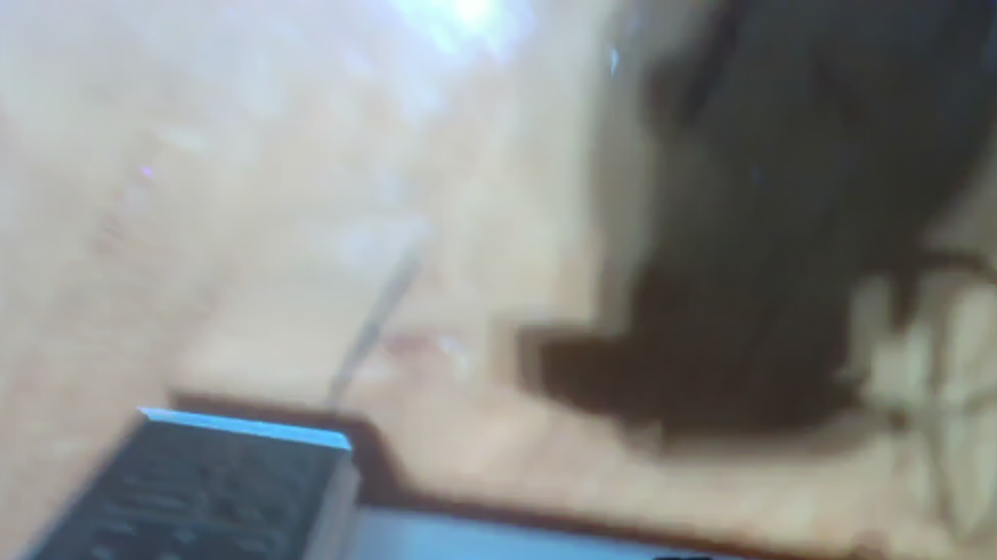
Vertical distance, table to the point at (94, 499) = 0.089 meters
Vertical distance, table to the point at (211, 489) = 0.074 meters
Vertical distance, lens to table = 0.335 meters
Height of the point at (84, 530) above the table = 0.105 meters
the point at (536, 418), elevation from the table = 0.000 meters
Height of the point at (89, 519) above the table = 0.100 meters
